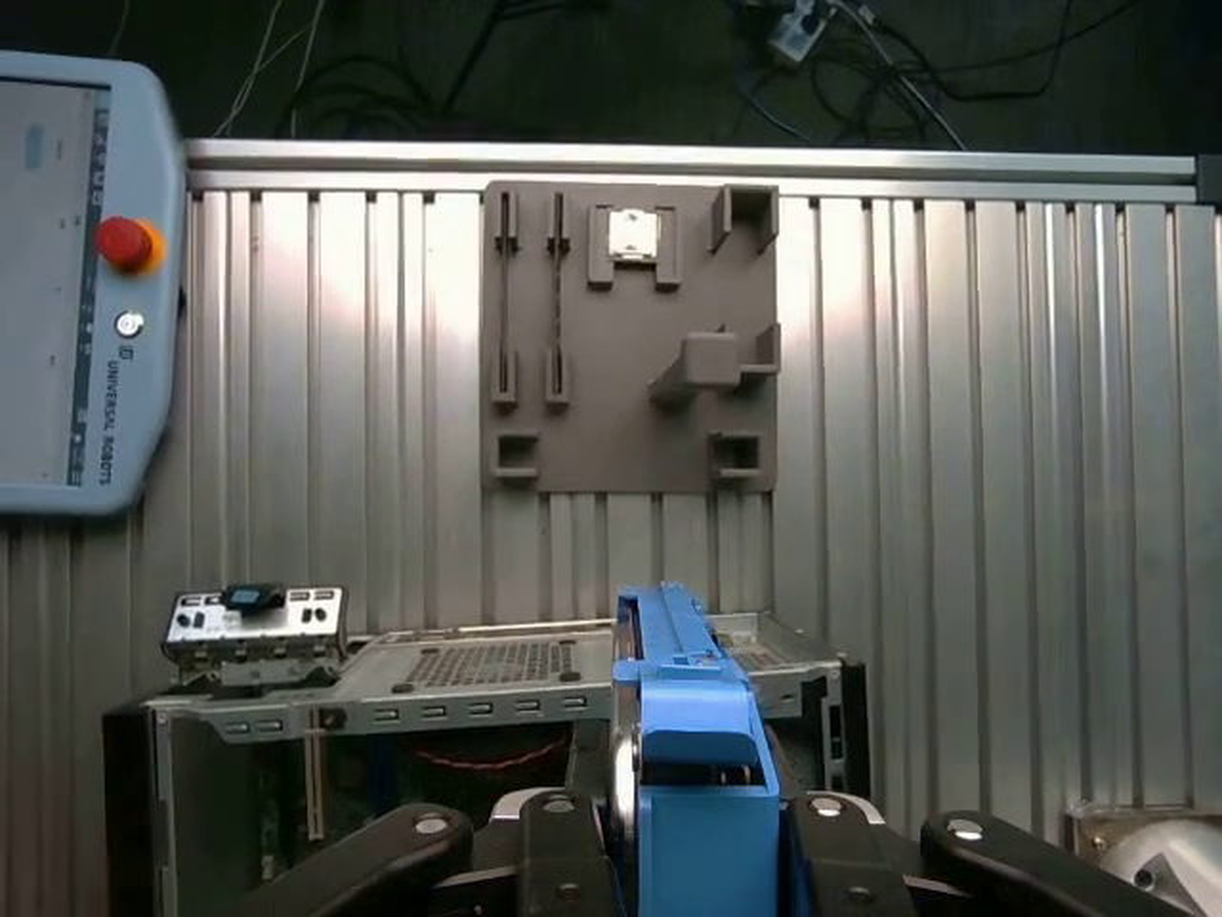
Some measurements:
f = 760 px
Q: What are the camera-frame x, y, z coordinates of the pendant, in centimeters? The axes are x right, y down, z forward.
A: (-34.4, -11.6, 48.2)
